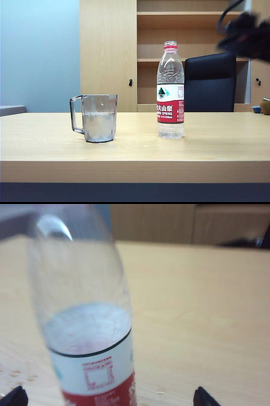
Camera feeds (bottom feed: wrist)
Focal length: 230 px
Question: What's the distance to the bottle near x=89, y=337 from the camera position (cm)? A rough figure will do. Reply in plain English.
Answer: I'd say 13 cm.

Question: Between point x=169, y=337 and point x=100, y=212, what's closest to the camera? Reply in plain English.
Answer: Point x=169, y=337, by the look of it.

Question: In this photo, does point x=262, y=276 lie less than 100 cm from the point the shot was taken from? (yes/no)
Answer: yes

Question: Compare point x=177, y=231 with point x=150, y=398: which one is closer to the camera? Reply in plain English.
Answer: Point x=150, y=398 sits closer.

